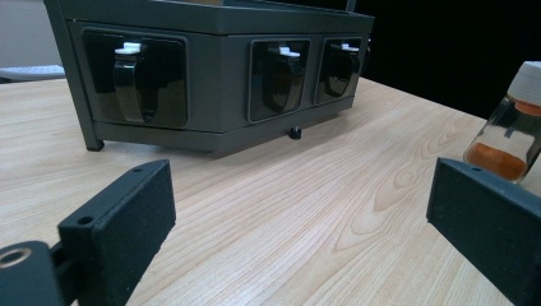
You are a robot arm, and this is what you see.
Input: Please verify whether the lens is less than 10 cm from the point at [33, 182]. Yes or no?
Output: no
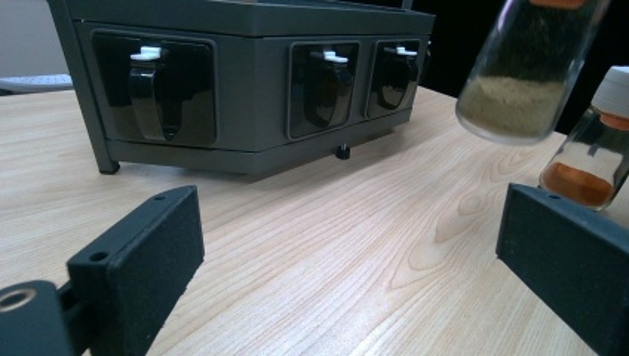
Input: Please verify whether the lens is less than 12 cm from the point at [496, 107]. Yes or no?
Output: no
